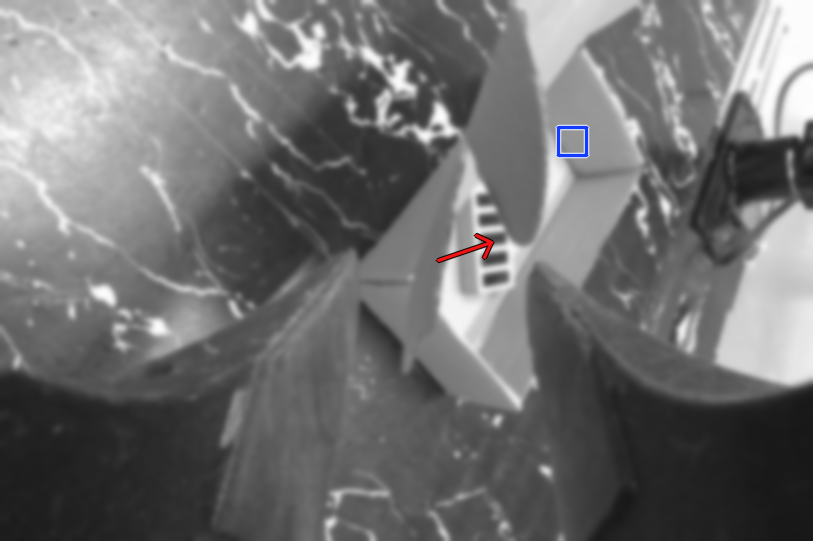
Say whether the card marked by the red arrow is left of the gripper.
No.

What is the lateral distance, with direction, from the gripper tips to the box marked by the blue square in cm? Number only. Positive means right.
+8.2

